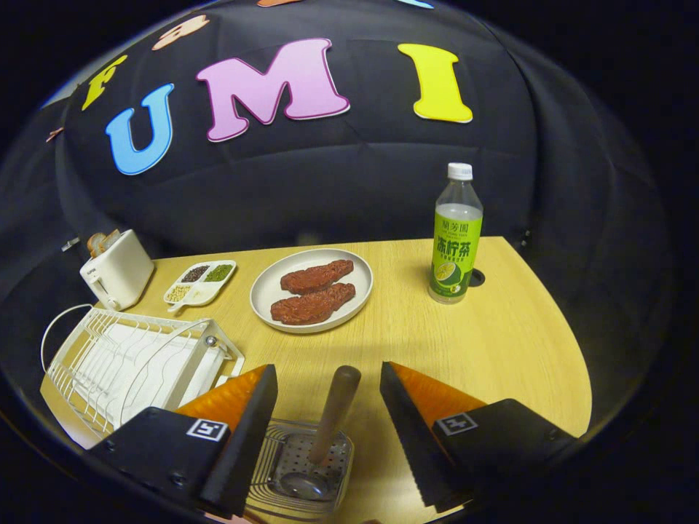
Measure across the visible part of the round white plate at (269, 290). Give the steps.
Real size ≈ 19.2 cm
Edges: (252, 308), (372, 274)
Size in the image = √((372 - 252)² + (308 - 274)²) = 125 px
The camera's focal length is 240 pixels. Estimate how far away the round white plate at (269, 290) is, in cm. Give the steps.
Distance = focal length · real size / size in the image = 240 · 19.2 / 125 = 36.9 cm
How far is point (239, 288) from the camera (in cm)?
43.4
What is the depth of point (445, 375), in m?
0.209
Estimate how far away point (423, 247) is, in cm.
42.7
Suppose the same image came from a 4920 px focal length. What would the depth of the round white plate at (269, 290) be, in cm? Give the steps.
Distance = focal length · real size / size in the image = 4920 · 19.2 / 125 = 755.7 cm
